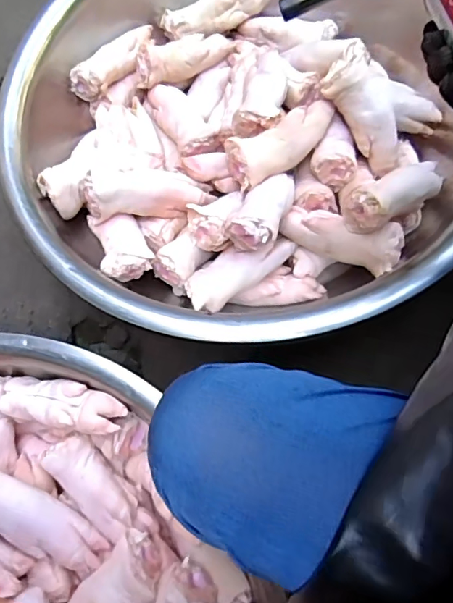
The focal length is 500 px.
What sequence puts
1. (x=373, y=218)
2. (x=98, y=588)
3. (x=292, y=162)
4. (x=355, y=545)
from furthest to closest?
(x=292, y=162), (x=373, y=218), (x=98, y=588), (x=355, y=545)

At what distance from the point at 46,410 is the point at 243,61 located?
24.92 inches

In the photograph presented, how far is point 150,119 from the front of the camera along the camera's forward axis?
827mm

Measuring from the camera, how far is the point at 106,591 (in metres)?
0.534

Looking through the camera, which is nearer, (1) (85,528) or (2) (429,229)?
(1) (85,528)

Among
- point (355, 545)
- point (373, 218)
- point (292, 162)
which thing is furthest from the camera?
point (292, 162)

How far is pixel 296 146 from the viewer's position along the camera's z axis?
0.706 metres

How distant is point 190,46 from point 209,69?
5.0cm

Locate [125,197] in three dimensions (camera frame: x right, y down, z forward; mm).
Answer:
(-140, -143, 662)

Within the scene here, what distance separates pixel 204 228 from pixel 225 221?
0.109ft

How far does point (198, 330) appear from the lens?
0.582 meters

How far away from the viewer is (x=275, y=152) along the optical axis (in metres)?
0.692

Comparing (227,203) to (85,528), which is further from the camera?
(227,203)

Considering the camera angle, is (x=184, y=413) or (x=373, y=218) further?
(x=373, y=218)

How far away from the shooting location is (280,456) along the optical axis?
0.322m

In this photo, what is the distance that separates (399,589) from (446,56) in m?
0.361

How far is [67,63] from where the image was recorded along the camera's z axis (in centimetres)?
81.4

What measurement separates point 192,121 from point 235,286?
11.22 inches

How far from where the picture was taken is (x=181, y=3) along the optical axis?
0.903 m

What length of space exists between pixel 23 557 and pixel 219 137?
25.03 inches

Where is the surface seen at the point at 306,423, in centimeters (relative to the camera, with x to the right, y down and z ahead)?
(5.2, 8.1, 33.9)

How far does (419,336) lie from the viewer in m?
0.740

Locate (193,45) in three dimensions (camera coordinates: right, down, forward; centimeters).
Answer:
(-5.7, -43.6, 83.1)
